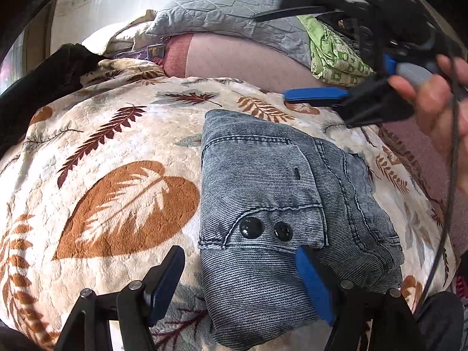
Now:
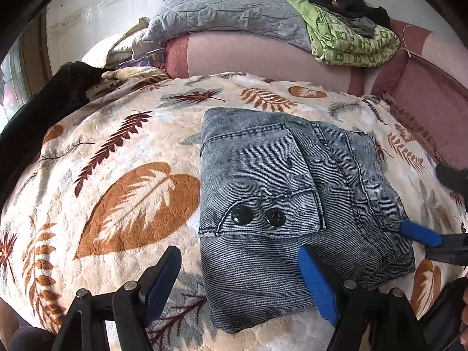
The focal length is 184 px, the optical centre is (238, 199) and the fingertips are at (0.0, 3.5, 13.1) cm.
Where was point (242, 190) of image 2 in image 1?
[250, 200]
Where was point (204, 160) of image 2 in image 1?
[206, 163]
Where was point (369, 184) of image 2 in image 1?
[363, 203]
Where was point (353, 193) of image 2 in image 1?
[351, 211]
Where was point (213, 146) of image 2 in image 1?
[216, 149]
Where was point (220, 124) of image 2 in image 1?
[224, 125]
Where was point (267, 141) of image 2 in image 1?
[273, 151]
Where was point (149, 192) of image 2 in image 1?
[141, 193]
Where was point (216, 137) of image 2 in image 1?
[220, 138]
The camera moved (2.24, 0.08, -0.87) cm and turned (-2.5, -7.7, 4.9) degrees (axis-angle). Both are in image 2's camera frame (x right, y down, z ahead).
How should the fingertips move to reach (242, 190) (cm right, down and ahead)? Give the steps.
Same point in image 1: (250, 200)
Lens distortion: small
With the camera's turn undone = (250, 200) rotated by (2.5, 7.7, -4.9) degrees = (275, 190)
Shift in x = 275 - 242 = 33 px
Pixels from centre = 275 - 238 = 37 px
Depth = (focal length * move right - pixels from centre * move ahead) / shift = (184 * 2.24 - 37 * (-0.87)) / 33 = (412.16 - (-32.19)) / 33 = 444.35 / 33 = 13.5 cm
Right of the camera = (x - centre x) * depth / focal length = (242 - 238) * 13.5 / 184 = 0.3 cm
Down from the camera = (y - centre y) * depth / focal length = (190 - 199) * 13.5 / 184 = -0.7 cm
From the fingertips = (right, down, depth) - fingertips = (0.3, -0.7, 13.5) - (0.0, 3.5, 13.1) = (0.3, -4.2, 0.4) cm
Between the fingers? no
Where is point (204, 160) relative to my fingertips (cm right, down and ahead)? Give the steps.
Same point in image 1: (206, 163)
Lens distortion: small
With the camera's turn undone = (206, 163) rotated by (2.5, 7.7, -4.9) degrees = (228, 157)
Shift in x = 228 - 204 = 24 px
Pixels from centre = 228 - 238 = -10 px
Depth = (focal length * move right - pixels from centre * move ahead) / shift = (184 * 2.24 - (-10) * (-0.87)) / 24 = (412.16 - 8.7) / 24 = 403.46 / 24 = 16.8 cm
Right of the camera: about -3.2 cm
Down from the camera: about -3.7 cm
From the fingertips = (right, down, depth) - fingertips = (-3.2, -3.7, 16.8) - (0.0, 3.5, 13.1) = (-3.2, -7.2, 3.7) cm
Between the fingers? no
